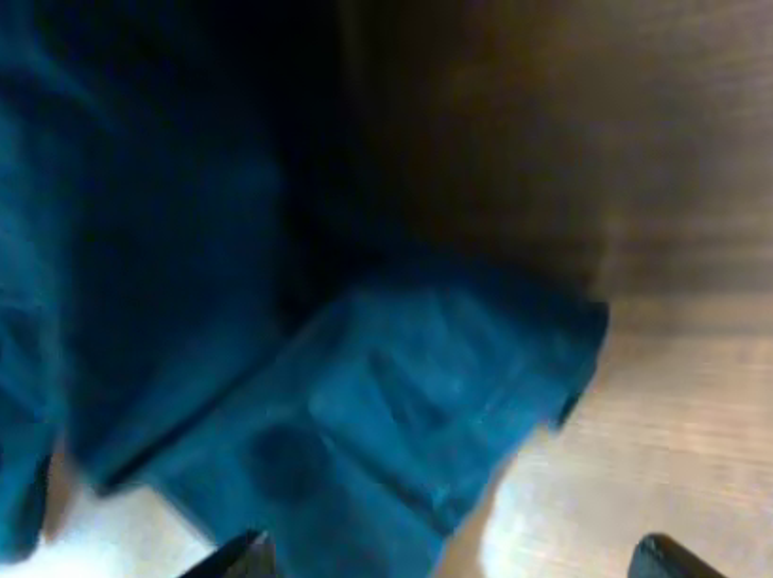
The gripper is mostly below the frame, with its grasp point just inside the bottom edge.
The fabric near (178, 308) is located 9.8 cm from the end effector's fingertips.
